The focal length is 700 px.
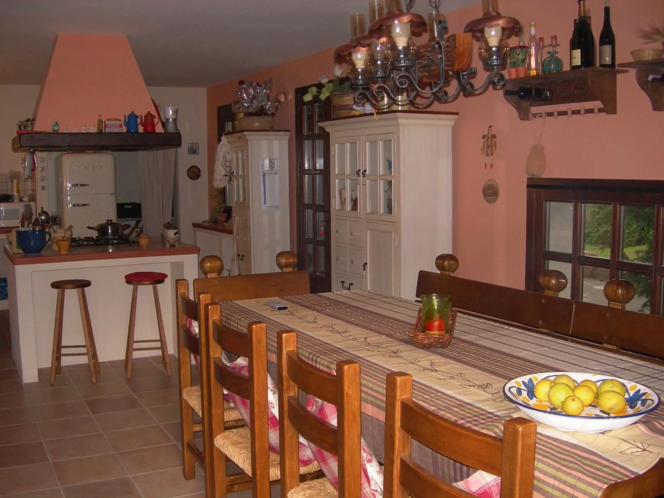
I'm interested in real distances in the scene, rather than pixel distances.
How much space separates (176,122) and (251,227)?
80.0 inches

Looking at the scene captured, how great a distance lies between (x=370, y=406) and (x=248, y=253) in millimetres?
4760

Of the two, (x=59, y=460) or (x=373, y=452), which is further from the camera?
(x=59, y=460)

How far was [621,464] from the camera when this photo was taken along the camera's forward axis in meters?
1.41

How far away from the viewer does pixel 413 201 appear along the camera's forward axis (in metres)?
4.46

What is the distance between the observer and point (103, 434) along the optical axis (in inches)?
149

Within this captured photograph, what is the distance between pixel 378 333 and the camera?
261 cm

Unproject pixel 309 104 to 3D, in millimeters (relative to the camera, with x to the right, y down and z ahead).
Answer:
(-206, -1331, 6395)

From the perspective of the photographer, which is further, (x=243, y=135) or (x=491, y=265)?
(x=243, y=135)

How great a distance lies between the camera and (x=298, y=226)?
262 inches

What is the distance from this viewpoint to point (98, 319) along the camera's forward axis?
5246mm

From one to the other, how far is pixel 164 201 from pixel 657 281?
654cm

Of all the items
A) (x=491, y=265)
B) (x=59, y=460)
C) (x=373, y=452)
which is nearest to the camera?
(x=373, y=452)

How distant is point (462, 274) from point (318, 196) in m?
2.09

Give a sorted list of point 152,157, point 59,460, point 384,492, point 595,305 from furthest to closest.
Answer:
point 152,157 → point 59,460 → point 595,305 → point 384,492

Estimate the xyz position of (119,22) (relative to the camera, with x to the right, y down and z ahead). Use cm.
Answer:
(-148, -158, 486)

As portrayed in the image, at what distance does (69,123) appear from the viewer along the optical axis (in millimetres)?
5402

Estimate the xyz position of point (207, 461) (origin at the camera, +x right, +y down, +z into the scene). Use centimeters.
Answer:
(-48, 81, 266)

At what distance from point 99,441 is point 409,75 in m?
2.49

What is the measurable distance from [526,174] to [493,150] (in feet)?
1.03

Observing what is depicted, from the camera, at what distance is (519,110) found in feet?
13.0

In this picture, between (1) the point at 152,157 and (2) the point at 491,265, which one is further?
(1) the point at 152,157

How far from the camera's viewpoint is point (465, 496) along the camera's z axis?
133 cm
